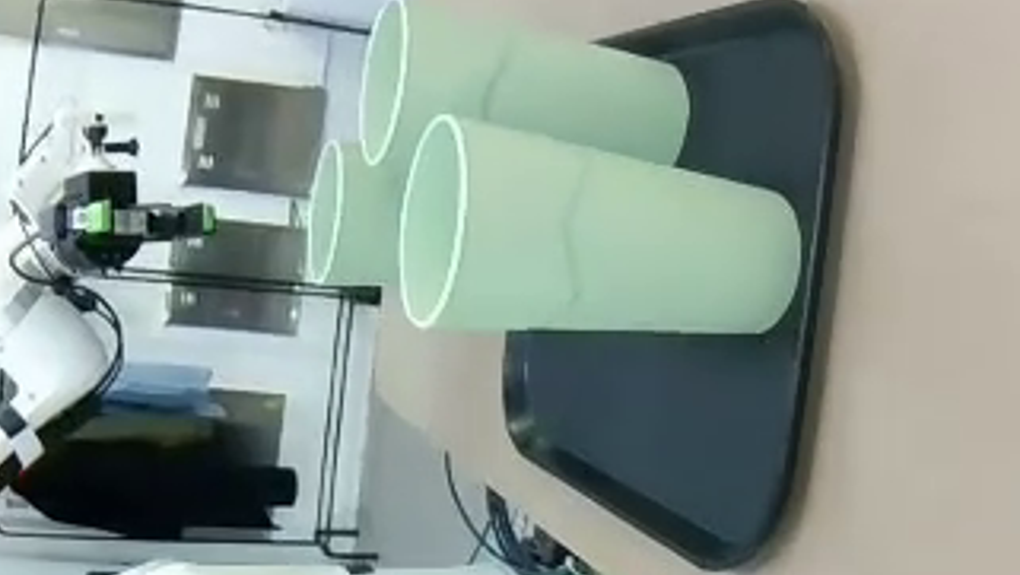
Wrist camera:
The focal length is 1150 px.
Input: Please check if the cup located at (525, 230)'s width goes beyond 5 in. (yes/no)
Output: no
